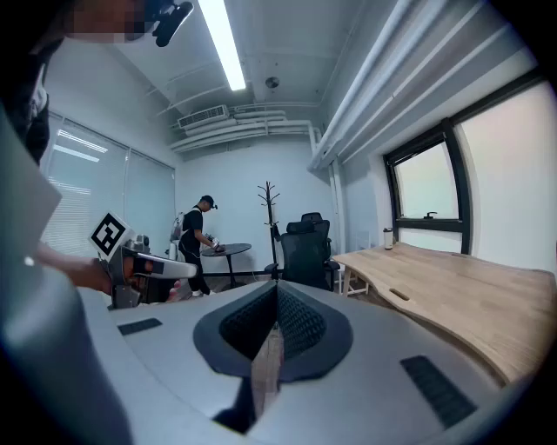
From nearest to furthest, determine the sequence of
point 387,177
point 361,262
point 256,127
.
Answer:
point 361,262 < point 387,177 < point 256,127

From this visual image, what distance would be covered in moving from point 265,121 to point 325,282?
257.1cm

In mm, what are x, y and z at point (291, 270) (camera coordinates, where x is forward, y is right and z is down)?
(1436, 142, 578)

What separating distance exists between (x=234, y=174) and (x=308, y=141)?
1667 millimetres

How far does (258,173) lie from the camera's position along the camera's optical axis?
2.504 metres

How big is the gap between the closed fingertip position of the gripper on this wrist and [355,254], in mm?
1177

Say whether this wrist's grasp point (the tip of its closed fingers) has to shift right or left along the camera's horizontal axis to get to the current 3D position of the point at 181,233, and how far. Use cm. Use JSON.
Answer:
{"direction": "left", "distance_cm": 125.6}

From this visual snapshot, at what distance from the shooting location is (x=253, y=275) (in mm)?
2588

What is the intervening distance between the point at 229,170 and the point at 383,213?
2.731 m

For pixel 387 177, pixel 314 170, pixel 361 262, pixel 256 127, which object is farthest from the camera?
pixel 314 170

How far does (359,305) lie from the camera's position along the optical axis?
0.215ft

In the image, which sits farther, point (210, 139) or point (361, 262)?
point (210, 139)

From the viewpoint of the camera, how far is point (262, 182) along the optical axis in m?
2.502

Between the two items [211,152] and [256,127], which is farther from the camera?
[211,152]

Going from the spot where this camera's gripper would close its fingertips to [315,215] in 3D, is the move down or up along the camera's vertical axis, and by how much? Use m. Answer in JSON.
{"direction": "up", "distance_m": 0.111}

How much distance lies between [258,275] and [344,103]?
114.67 inches

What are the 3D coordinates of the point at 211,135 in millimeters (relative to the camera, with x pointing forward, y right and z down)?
(2023, -1239, -1559)

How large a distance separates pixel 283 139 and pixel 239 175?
3.808ft

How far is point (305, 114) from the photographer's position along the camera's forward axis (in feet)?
7.263

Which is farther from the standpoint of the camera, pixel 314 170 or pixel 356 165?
pixel 314 170

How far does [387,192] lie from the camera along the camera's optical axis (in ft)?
4.576

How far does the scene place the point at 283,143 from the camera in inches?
97.68

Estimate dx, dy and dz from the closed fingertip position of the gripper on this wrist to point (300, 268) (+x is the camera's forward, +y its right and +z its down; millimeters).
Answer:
(1321, 256, 493)

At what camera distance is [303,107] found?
2.025 metres

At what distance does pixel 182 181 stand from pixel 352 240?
3628 millimetres

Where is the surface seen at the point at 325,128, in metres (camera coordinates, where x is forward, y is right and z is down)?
(2.161, 0.892, -1.765)

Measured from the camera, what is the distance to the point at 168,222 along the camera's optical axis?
2268 millimetres
